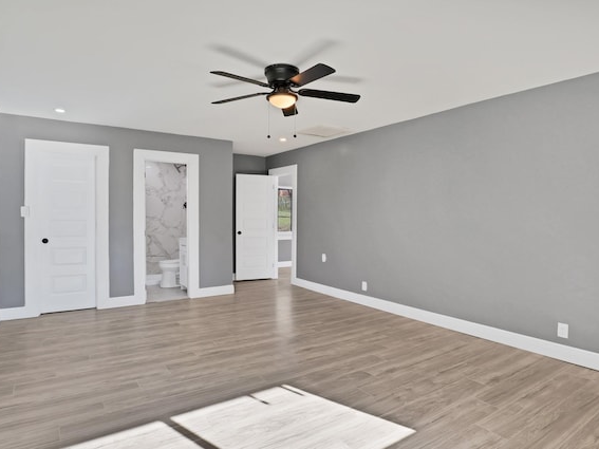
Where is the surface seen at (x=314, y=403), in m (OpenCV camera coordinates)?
(0.10, 1.24, 2.60)

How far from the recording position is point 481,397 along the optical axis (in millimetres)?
2669

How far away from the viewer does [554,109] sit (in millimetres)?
3425

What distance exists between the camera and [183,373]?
3100 mm

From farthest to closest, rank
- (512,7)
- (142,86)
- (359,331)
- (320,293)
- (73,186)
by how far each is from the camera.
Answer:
(320,293) > (73,186) > (359,331) > (142,86) > (512,7)

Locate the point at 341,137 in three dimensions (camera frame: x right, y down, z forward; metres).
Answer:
(0.68, -1.38, 5.95)

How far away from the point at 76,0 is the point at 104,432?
8.32 feet

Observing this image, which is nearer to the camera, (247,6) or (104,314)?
(247,6)

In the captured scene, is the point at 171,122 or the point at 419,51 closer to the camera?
the point at 419,51

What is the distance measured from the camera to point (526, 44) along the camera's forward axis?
2.66 meters

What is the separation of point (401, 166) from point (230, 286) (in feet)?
11.1

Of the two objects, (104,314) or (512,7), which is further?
(104,314)

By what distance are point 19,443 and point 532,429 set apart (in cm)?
303

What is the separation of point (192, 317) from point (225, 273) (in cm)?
150

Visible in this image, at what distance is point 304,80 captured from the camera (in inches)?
111

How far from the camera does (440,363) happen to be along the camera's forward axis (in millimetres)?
3289

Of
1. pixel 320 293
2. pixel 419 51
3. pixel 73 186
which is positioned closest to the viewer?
pixel 419 51

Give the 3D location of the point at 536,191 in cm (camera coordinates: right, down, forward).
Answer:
(228, -31, 356)

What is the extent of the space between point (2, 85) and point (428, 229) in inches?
187

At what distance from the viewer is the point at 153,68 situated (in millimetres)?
3153

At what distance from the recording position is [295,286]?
6909mm

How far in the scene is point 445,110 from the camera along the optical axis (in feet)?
14.3

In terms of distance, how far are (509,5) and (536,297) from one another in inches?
103
